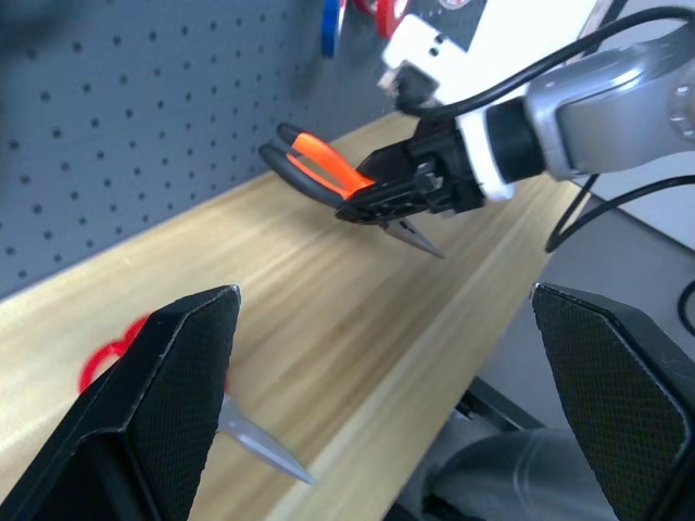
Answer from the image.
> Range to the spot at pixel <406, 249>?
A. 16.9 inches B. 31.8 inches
A. 16.9 inches
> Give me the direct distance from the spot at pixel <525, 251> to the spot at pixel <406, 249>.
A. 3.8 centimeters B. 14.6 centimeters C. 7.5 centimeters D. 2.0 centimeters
B. 14.6 centimeters
